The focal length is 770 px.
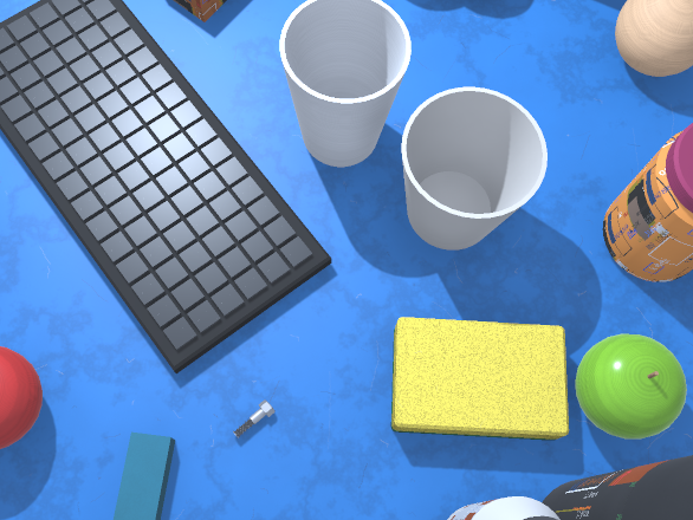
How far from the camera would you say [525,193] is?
1.583 ft

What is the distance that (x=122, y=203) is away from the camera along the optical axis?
535 millimetres

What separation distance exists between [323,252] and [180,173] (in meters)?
0.12

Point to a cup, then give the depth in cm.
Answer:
[468, 164], 55.6 cm

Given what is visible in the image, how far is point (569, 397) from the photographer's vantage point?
518 millimetres

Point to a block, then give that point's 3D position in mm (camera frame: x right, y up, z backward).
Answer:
(142,488), at (-126, -141, -472)

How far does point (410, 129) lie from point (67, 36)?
279mm

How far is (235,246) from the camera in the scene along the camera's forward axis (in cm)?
53.1

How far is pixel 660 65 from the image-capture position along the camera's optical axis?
567 mm

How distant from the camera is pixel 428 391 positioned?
0.49 meters

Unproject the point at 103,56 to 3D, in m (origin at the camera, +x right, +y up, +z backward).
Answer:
(-0.180, 0.151, -0.574)

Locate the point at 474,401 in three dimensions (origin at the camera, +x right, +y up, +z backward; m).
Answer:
(0.081, -0.090, -0.487)

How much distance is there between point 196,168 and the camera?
546 mm

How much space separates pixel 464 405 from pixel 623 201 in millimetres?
176

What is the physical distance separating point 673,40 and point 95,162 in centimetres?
41.8

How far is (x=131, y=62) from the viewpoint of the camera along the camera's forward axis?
0.57m
